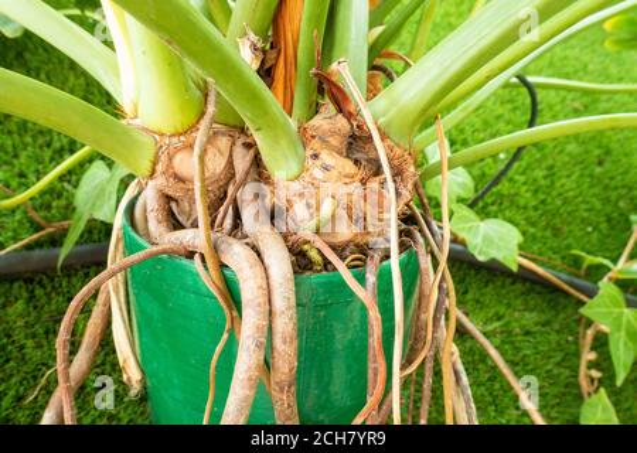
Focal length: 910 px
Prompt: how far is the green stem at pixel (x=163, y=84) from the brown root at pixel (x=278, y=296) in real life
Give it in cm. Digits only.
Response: 18.2

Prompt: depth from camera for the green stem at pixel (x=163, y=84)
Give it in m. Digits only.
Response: 0.681

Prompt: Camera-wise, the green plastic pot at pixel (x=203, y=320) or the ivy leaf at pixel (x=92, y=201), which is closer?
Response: green plastic pot

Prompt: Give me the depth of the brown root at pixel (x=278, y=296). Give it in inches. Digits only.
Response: 25.5

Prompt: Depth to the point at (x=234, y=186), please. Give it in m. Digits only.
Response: 0.708

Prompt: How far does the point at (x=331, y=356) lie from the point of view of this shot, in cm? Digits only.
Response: 72.2

